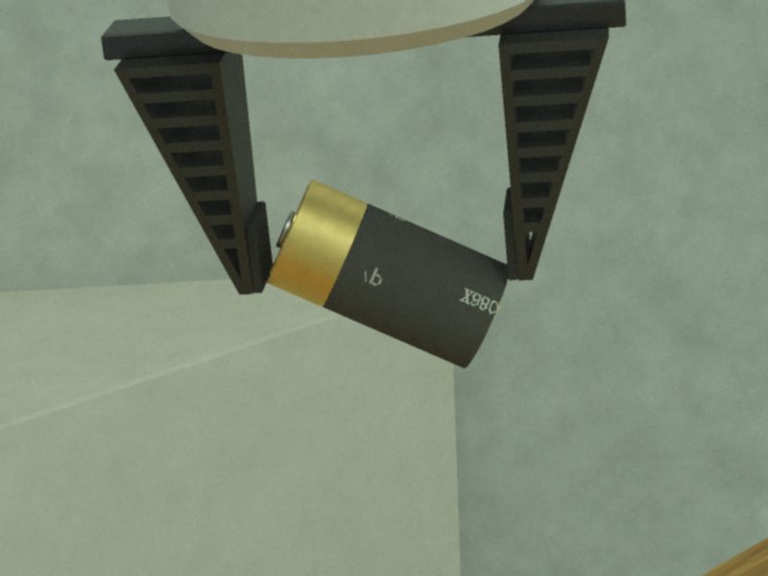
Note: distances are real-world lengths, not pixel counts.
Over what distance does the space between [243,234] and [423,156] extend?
7.468 ft

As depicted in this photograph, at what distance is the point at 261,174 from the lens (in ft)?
9.04

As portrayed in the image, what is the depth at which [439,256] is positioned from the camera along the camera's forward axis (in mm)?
498

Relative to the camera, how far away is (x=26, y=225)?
2750 millimetres

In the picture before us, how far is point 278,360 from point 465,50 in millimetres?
485

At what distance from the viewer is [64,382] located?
2.36 metres

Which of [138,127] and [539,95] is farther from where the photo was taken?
[138,127]

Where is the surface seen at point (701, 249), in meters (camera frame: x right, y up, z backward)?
(0.404, 0.049, -2.822)

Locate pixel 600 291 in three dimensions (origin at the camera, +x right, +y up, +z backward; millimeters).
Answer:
(276, -4, -2825)

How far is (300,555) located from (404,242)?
6.981 feet

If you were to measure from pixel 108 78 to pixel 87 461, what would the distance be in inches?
23.40

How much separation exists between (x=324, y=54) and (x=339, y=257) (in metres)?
0.06

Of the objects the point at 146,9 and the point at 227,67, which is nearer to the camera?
the point at 227,67

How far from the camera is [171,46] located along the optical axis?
0.49 m

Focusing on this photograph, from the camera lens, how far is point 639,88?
2.77 metres

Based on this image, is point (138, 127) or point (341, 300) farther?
point (138, 127)

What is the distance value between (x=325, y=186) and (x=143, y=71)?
5.1 centimetres

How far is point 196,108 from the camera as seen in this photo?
490 mm

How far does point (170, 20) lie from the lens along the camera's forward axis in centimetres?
49.3

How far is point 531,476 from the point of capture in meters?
2.88

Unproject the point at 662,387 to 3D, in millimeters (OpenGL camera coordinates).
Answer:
(360, -128, -2862)
